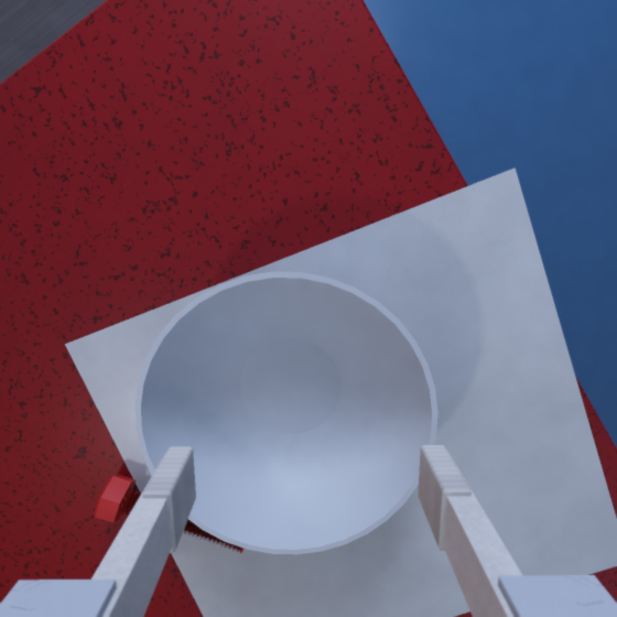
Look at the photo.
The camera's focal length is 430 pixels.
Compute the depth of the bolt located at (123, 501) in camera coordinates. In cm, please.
Roughly 27.2 centimeters
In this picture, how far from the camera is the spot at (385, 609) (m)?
Roughly 0.307 meters
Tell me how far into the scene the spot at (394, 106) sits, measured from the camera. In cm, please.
Roughly 24.5 centimeters
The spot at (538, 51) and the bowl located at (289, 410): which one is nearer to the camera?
The bowl located at (289, 410)
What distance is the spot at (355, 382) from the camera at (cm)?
Roughly 26.9 centimeters
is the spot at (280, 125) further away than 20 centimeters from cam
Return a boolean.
True
